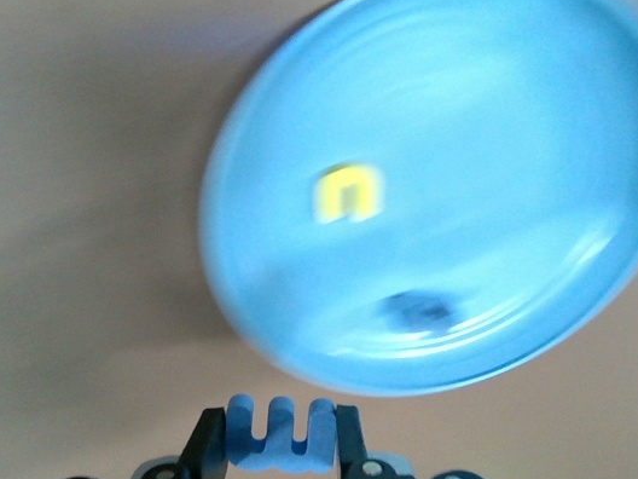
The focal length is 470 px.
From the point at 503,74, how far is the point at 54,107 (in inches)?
6.84

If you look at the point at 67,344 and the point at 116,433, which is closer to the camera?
the point at 67,344

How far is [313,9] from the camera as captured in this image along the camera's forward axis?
6.72 inches

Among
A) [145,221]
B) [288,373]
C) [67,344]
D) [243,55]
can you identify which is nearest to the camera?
[243,55]

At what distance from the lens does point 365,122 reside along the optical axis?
0.191 meters

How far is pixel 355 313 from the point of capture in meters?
0.237

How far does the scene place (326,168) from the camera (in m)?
0.198

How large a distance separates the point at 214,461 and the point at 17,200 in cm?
13.8

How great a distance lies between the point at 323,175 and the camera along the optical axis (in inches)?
7.86

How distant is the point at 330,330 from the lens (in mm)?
236

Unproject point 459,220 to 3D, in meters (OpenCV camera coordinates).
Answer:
(0.066, -0.009, 0.220)

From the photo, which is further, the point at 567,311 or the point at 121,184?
the point at 567,311

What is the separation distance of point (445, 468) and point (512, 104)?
0.259 m

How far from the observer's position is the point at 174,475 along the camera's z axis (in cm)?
11.1

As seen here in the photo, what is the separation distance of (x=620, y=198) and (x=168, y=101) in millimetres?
199

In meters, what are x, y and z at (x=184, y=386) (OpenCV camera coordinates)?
(-0.076, 0.083, 0.257)

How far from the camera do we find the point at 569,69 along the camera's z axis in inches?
7.37
